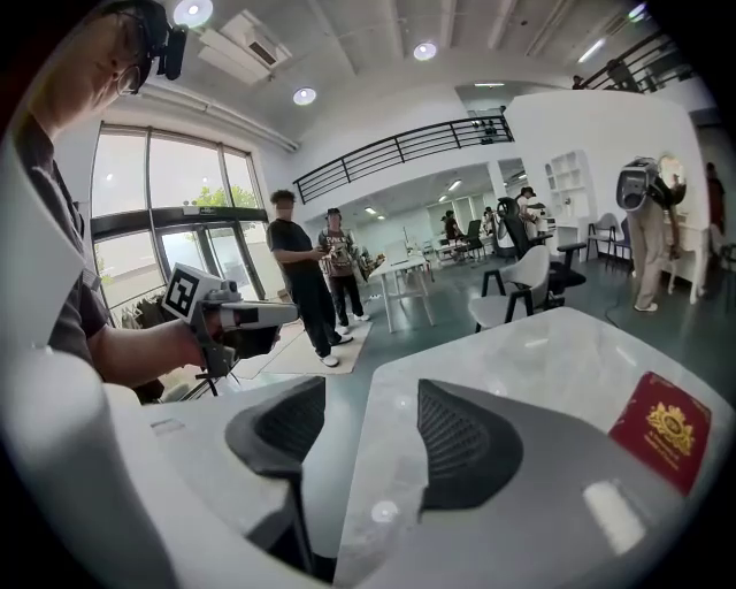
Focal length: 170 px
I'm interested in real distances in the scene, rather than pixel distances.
Distance, point (276, 361) to point (224, 250)?
Answer:
I get 2.47 m.
Which one is farther, camera-wise: point (276, 361) or point (343, 326)?
Answer:
Point (343, 326) is further.
I want to know how far point (343, 326) is from point (239, 213).
Answer:
Roughly 3.41 m.
What depth would a depth sensor at the camera report for point (311, 209)?
Answer:
It's 4.97 m away.
